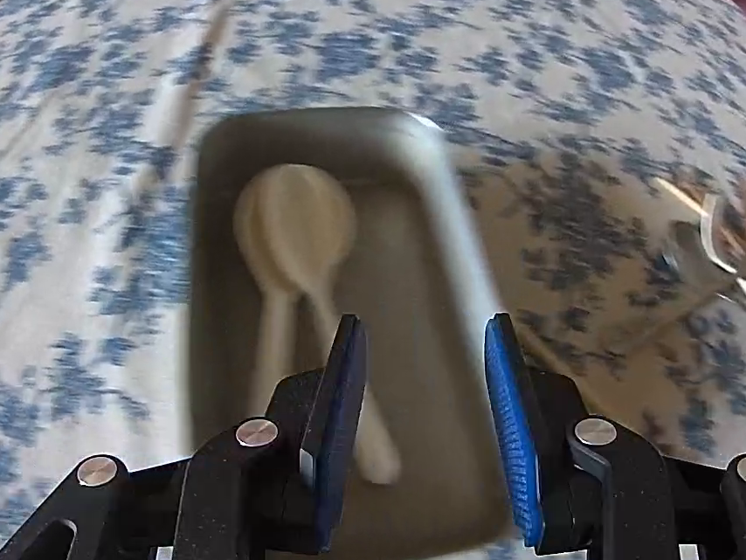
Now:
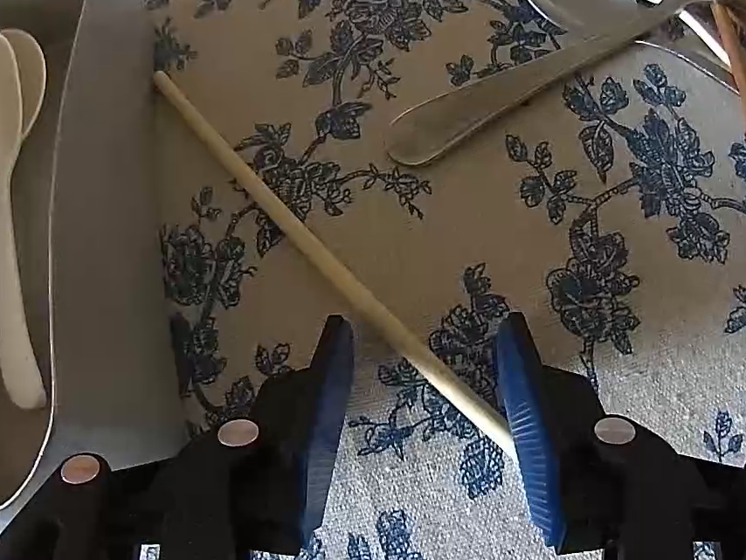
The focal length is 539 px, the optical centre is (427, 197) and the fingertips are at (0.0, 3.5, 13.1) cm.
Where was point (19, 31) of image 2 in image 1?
[325, 173]
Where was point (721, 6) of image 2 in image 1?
out of view
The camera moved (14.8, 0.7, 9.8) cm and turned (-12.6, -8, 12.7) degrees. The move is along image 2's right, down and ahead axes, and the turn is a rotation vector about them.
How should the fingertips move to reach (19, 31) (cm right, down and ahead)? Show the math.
Match in image 1: (325, 173)
Lens distortion: too large to triangulate
Depth by eye ~ 17.0 cm
Right of the camera ~ -17.1 cm
Down from the camera ~ -7.0 cm
Offset = (right, down, depth) - fingertips = (-17.1, -7.0, 17.0) - (0.0, 3.5, 13.1) = (-17.1, -10.5, 3.9) cm
Would closing now pinch that exact spot? no
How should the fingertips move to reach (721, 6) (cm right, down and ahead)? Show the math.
Match in image 1: out of view, so can't triangulate
Depth by eye ~ 16.6 cm
Right of the camera ~ 10.7 cm
Down from the camera ~ -6.9 cm
Offset = (right, down, depth) - fingertips = (10.7, -6.9, 16.6) - (0.0, 3.5, 13.1) = (10.7, -10.4, 3.5) cm
Would closing now pinch that exact spot? no
